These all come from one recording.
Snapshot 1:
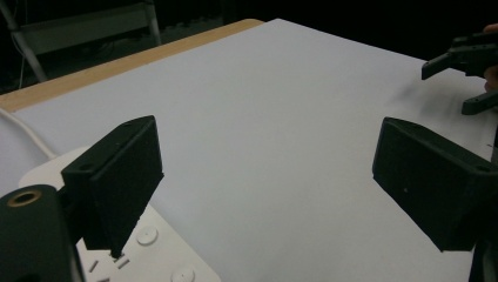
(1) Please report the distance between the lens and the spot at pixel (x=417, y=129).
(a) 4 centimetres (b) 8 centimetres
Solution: b
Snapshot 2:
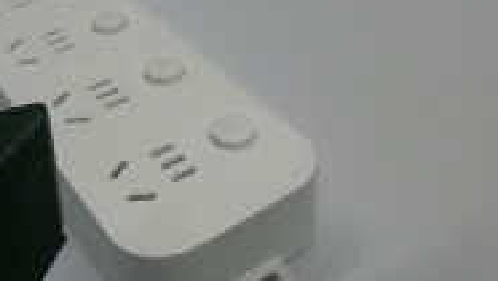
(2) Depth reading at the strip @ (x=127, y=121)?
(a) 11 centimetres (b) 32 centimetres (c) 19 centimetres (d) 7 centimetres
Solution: c
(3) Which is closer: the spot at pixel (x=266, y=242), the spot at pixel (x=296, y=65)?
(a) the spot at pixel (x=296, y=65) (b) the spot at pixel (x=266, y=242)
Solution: b
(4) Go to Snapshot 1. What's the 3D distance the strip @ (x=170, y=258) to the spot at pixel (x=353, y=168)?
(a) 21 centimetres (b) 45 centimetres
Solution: a
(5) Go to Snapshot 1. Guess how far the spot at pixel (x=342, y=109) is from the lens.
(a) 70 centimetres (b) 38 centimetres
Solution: b
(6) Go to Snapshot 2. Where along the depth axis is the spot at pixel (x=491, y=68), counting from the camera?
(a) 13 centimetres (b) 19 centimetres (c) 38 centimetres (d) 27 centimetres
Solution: d
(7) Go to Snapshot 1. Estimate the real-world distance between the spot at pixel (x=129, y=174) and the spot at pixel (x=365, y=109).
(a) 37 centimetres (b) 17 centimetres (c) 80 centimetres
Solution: a
